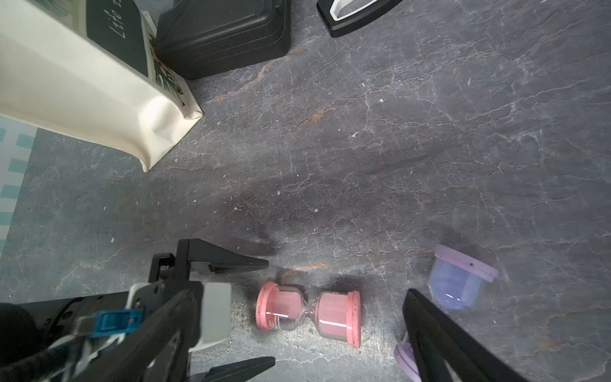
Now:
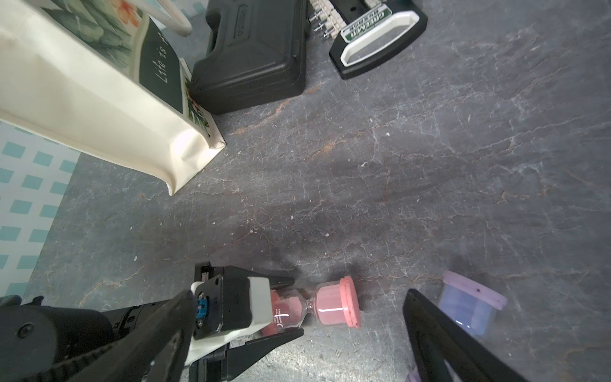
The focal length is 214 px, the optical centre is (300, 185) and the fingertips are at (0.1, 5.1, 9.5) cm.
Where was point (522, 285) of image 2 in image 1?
[511, 255]
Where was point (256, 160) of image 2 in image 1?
[237, 132]
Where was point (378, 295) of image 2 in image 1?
[368, 270]
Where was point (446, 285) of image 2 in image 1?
[437, 259]
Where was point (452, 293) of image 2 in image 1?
[443, 267]
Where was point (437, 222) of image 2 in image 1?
[430, 195]
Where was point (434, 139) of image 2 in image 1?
[430, 106]
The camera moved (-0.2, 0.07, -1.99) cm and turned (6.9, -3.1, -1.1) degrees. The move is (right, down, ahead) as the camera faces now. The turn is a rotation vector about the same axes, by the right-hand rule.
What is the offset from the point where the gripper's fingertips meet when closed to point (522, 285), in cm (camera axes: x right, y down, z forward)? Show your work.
In image 1: (511, 255)
Lens distortion: small
Corrected for the turn = (511, 255) rotated by (-6.9, 3.1, 1.1) degrees = (545, 295)
Shift in x = 545 − 522 = 23 px
Pixels from centre = 545 − 300 = 245 px
Depth = (focal length × move right − pixels from centre × move ahead) / shift = (214 × (-0.2) − 245 × (-1.99)) / 23 = (-42.8 − (-487.55)) / 23 = 444.75 / 23 = 19.3 cm
Right of the camera ≈ 20.0 cm
Down from the camera ≈ 8.5 cm
Offset = (right, down, depth) − fingertips = (20.0, 8.5, 19.3) − (0.1, 5.1, 9.5) = (19.9, 3.4, 9.8) cm
Would the fingertips close on that exact spot? no
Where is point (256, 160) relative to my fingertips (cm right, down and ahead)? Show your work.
In image 1: (237, 132)
Lens distortion: small
Corrected for the turn = (237, 132) rotated by (-6.9, 3.1, 1.1) degrees = (251, 158)
Shift in x = 251 − 256 = -5 px, too small to triangulate
Depth by eye ≈ 34.0 cm
Right of the camera ≈ -7.1 cm
Down from the camera ≈ -3.6 cm
Offset = (right, down, depth) − fingertips = (-7.1, -3.6, 34.0) − (0.1, 5.1, 9.5) = (-7.2, -8.7, 24.5) cm
Would the fingertips close on that exact spot? no
